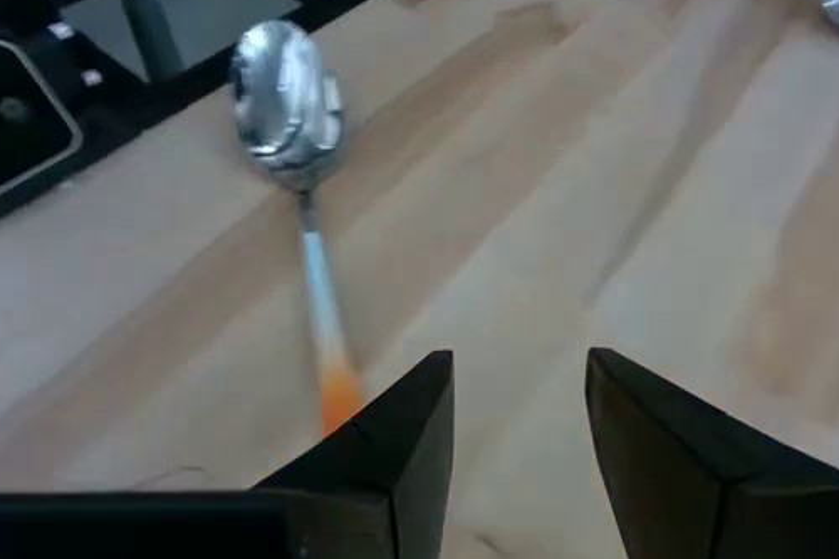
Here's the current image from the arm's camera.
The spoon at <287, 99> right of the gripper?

No.

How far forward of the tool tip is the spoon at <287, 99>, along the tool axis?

12.2 centimeters.

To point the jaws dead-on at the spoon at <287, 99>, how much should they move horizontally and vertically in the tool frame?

8.4 centimeters left / 5.0 centimeters up.

